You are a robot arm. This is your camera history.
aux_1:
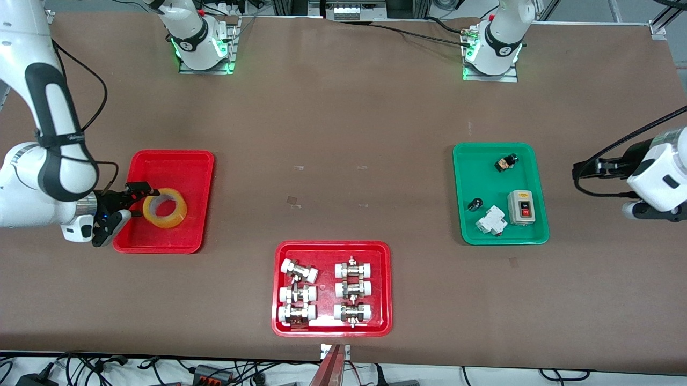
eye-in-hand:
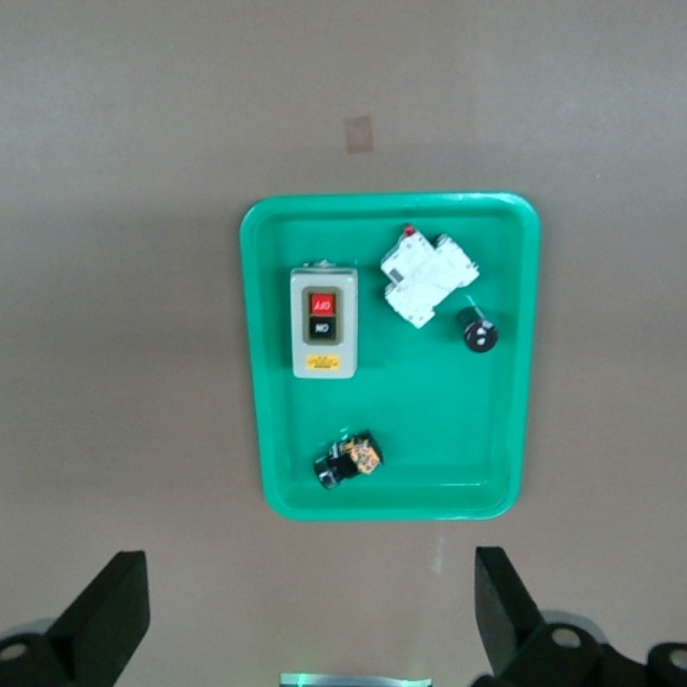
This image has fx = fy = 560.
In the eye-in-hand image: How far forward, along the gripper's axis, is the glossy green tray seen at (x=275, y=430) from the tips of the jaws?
About 38.6 centimetres.
